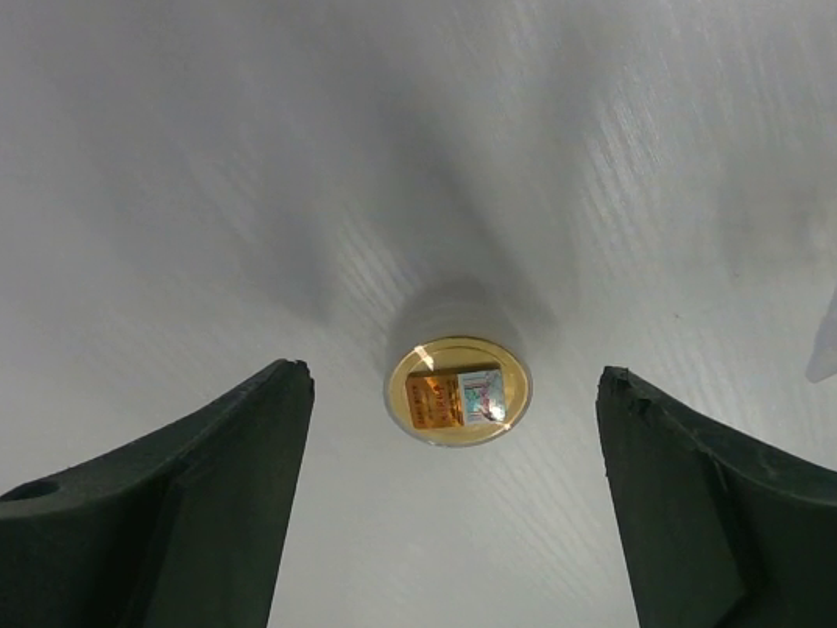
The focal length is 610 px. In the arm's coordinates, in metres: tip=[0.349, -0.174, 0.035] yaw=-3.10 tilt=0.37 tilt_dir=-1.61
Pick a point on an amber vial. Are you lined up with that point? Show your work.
Amber vial: pixel (459, 390)
Where the gripper would land: (451, 363)
Gap right in the image ≈ 0.003 m
Gap up in the image ≈ -0.008 m
Image right, in the arm's axes = (cos(yaw), sin(yaw)) = (cos(-3.10), sin(-3.10)) = (-0.999, -0.042)
Image up, in the arm's axes = (-sin(yaw), cos(yaw)) = (0.042, -0.999)
Move = gap right · image right + gap up · image up = 0.003 · (-0.999, -0.042) + (-0.008) · (0.042, -0.999) = (-0.003, 0.008) m
Goal = tip + move = (0.349, -0.174) + (-0.003, 0.008) = (0.346, -0.166) m
Distance to move = √((-0.003)² + 0.008²) = 0.009 m
Lined up (within 0.02 m)? 0.009 < 0.02, so yes
